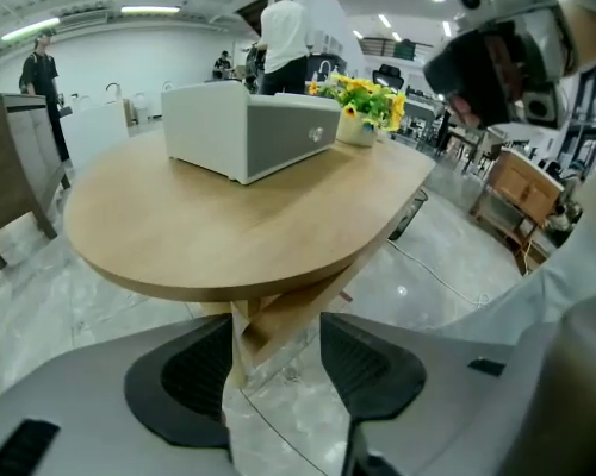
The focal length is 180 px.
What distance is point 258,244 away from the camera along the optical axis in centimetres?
10.0

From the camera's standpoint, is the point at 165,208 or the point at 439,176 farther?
the point at 439,176

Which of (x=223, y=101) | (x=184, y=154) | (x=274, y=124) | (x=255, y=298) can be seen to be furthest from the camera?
(x=184, y=154)

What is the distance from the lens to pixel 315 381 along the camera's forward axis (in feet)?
1.31

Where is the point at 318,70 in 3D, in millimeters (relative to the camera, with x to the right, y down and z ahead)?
(339, -2217, 1850)

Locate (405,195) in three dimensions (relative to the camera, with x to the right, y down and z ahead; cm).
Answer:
(13.3, -5.0, 20.3)

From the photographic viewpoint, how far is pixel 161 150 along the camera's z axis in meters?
0.20

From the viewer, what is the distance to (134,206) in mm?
102

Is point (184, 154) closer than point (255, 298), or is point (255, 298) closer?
point (255, 298)

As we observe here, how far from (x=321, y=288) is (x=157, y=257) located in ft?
0.32

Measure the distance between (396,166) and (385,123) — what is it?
10.0 centimetres

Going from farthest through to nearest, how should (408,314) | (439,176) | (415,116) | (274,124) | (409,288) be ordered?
1. (439,176)
2. (415,116)
3. (409,288)
4. (408,314)
5. (274,124)

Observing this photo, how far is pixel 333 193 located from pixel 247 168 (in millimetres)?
82

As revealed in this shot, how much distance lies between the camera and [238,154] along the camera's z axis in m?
0.13

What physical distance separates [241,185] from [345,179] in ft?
0.39

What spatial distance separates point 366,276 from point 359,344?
0.68 meters

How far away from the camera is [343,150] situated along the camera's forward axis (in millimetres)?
319

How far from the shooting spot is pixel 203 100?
0.386 ft

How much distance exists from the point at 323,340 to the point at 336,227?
73 millimetres

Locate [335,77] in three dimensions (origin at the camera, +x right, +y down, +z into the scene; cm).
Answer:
(9.4, -35.7, 31.8)

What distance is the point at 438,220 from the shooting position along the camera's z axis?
3.995 feet

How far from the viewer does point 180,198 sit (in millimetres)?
120

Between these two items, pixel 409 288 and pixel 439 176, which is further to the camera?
pixel 439 176
